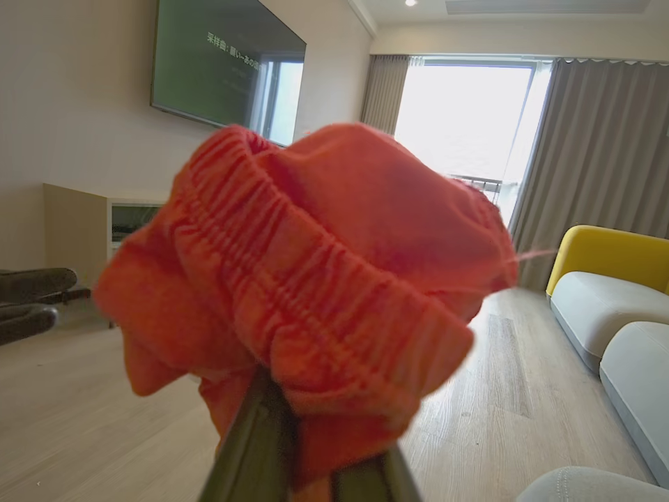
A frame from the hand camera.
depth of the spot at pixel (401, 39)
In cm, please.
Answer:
Seen from the camera, the spot at pixel (401, 39) lies at a depth of 330.6 centimeters.
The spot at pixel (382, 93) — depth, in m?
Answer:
The spot at pixel (382, 93) sits 3.428 meters from the camera.
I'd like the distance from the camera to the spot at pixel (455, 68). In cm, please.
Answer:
The camera sees the spot at pixel (455, 68) at a depth of 332.5 centimeters.
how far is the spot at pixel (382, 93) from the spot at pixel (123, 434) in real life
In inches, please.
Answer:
Measured in 3D, the distance from the spot at pixel (123, 434) to the spot at pixel (382, 93) is 135.7 inches.
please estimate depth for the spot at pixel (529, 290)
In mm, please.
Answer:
The spot at pixel (529, 290) lies at roughly 2942 millimeters from the camera.
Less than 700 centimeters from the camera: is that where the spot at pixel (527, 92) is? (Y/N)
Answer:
Y
